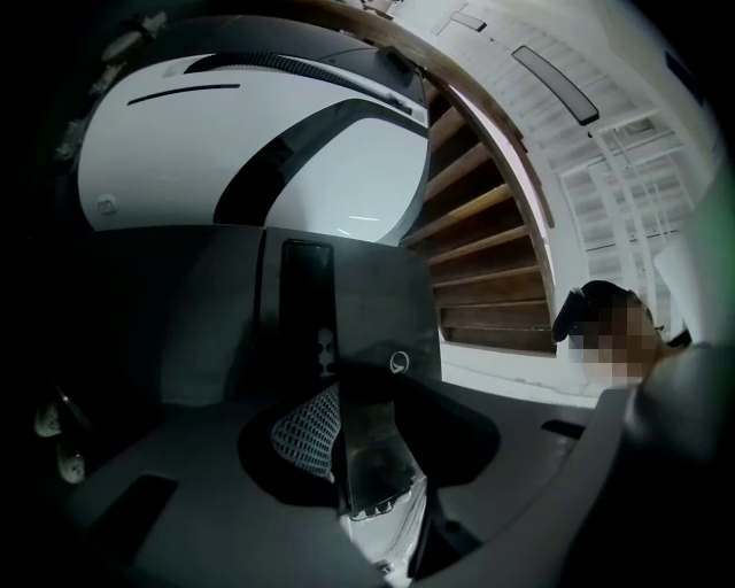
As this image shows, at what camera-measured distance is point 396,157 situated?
0.34 metres

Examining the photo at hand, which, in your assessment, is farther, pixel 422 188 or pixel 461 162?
pixel 461 162

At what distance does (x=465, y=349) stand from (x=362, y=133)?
204.7 cm

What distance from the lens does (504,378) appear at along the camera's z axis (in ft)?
4.14

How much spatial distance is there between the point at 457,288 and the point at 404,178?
1.61m

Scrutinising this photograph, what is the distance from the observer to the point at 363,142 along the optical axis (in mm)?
293

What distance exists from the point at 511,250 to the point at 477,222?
342 millimetres

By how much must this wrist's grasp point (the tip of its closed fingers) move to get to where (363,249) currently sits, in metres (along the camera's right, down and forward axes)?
(-0.011, -0.079, 0.007)

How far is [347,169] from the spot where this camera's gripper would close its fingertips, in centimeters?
34.6

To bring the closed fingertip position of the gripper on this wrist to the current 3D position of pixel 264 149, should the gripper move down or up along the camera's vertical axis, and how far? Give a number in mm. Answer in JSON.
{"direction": "up", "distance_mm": 278}

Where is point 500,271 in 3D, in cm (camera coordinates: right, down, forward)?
(103.1, -12.2, 115.3)

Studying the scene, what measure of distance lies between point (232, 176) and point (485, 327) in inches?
79.65

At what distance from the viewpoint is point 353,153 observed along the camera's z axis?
292 mm

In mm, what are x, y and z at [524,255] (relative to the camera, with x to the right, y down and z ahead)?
(1124, -228, 982)

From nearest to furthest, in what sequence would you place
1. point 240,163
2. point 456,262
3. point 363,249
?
point 363,249 < point 240,163 < point 456,262

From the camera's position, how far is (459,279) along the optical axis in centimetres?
150.1

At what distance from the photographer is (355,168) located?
30.7 centimetres

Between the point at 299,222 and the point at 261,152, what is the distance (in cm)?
14.7

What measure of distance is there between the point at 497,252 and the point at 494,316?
2.171 ft

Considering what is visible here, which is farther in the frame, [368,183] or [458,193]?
[458,193]

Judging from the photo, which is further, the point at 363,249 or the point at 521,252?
the point at 521,252

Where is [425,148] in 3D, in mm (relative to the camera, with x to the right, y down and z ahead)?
(147, -350, 357)

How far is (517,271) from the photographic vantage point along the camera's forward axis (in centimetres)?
104.2

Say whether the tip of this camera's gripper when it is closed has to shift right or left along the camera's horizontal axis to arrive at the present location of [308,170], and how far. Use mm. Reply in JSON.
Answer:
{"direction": "left", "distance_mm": 113}

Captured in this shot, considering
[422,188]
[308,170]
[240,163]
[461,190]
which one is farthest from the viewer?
[461,190]

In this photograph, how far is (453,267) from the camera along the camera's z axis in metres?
1.57

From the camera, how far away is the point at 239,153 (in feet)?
0.65
